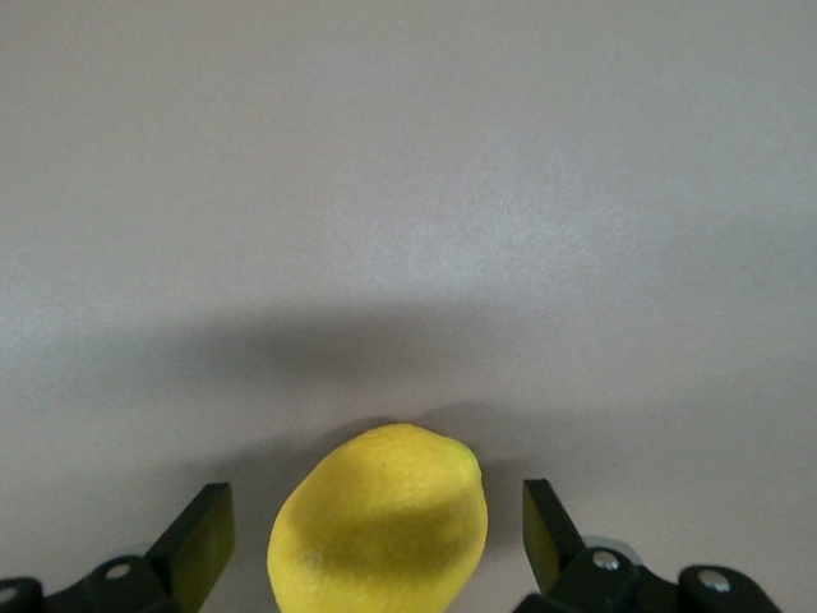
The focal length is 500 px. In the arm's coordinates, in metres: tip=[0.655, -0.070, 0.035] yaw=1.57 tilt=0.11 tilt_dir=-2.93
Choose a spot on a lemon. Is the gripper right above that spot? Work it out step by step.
Lemon: pixel (378, 524)
Spot straight below the gripper: (379, 488)
Gap right in the picture ≈ 0.001 m
Gap up in the picture ≈ -0.008 m
Picture right, in the arm's axes = (cos(yaw), sin(yaw)) = (cos(1.57), sin(1.57)) = (0.001, 1.000)
Picture up, in the arm's axes = (-sin(yaw), cos(yaw)) = (-1.000, 0.001)
Move = gap right · picture right + gap up · picture up = 0.001 · (0.001, 1.000) + (-0.008) · (-1.000, 0.001) = (0.008, 0.001) m
Target = tip + move = (0.655, -0.070) + (0.008, 0.001) = (0.663, -0.069) m
Distance to move = √(0.008² + 0.001²) = 0.008 m
Lined up (within 0.02 m)? 0.008 < 0.02, so yes
